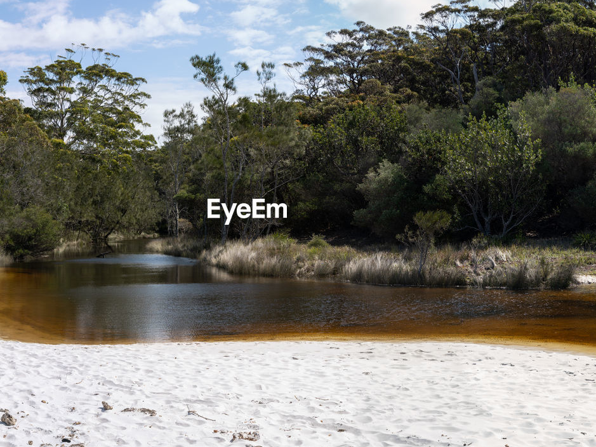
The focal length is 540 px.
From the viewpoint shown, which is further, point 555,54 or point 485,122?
point 555,54

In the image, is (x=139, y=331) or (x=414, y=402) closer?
(x=414, y=402)

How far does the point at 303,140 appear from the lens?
128ft

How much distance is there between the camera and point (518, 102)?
30839 millimetres

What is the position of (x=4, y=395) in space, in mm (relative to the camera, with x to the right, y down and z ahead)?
(-3525, 2065, 6632)

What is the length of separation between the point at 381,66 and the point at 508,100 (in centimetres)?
1933

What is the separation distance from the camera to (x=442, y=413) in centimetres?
650

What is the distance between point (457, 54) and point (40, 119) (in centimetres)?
4181

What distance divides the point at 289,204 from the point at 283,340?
102 feet

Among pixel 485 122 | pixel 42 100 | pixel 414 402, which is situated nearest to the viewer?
pixel 414 402

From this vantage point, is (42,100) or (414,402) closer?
(414,402)

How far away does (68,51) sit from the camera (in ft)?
194

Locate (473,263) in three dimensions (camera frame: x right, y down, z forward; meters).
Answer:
(7.24, 1.63, 22.13)

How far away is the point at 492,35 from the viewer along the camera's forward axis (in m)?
43.1

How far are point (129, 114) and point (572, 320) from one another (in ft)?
194

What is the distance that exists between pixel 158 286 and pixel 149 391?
16739 mm

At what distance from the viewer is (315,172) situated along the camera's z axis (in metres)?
41.5

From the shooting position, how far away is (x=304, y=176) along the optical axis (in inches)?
1651

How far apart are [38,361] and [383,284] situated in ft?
53.8

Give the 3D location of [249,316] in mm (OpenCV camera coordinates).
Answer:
(-1407, 2718, 15961)

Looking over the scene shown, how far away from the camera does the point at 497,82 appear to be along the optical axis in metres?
39.4

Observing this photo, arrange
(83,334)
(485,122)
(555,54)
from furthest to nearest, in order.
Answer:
(555,54), (485,122), (83,334)

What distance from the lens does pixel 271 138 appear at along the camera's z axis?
3562 cm
